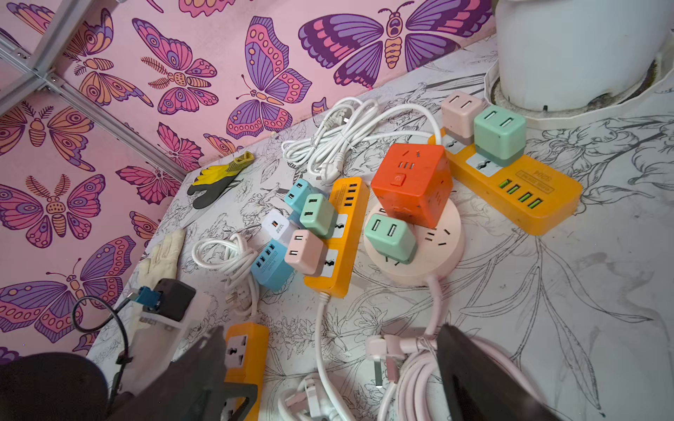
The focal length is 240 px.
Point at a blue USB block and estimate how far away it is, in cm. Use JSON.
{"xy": [272, 268], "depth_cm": 34.4}
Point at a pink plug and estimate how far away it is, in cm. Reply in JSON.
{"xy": [304, 252], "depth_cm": 27.3}
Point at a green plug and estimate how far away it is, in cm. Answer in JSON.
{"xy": [317, 214], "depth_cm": 29.2}
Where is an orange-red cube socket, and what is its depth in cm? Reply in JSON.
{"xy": [412, 186], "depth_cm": 22.4}
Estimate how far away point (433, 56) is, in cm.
47.7
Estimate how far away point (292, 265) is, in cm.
27.4
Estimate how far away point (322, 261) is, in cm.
29.7
